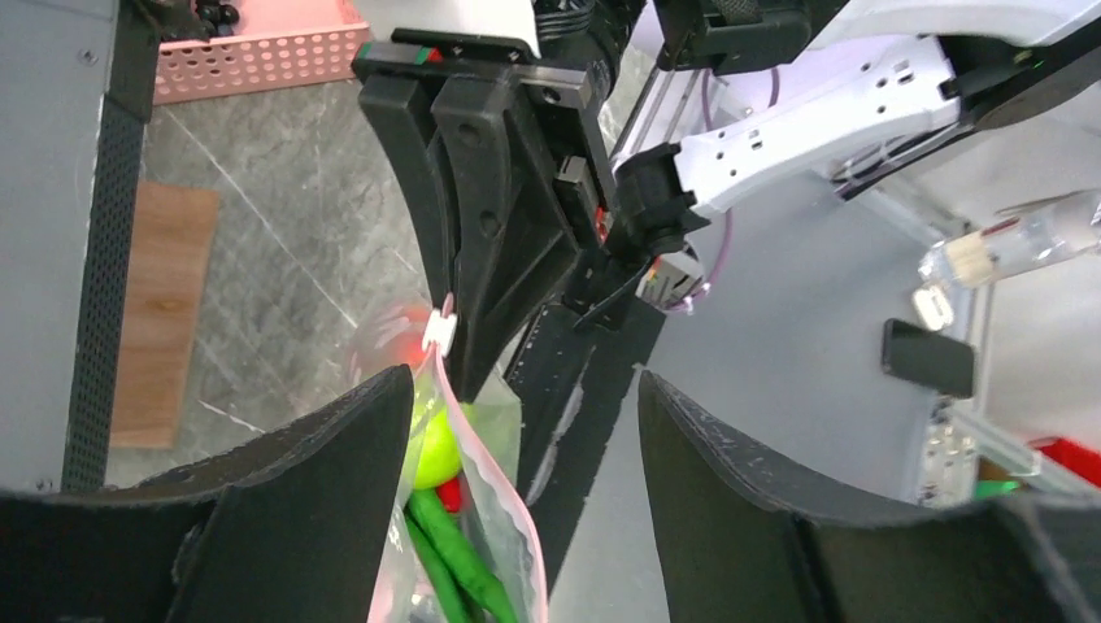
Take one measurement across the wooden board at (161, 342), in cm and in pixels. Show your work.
Physical size ≈ 22.1 cm
Endpoints: (150, 447), (178, 188)
Size in the image = √((178 - 150)² + (447 - 188)²) = 261 px
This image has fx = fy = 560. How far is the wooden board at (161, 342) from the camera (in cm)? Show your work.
Distance = focal length × physical size / size in the image = 560 × 22.1 / 261 = 47.4 cm
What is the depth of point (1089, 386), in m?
1.289
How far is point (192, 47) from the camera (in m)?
0.457
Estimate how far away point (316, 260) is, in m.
0.517
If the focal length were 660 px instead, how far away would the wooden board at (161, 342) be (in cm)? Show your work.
Distance = focal length × physical size / size in the image = 660 × 22.1 / 261 = 55.9 cm
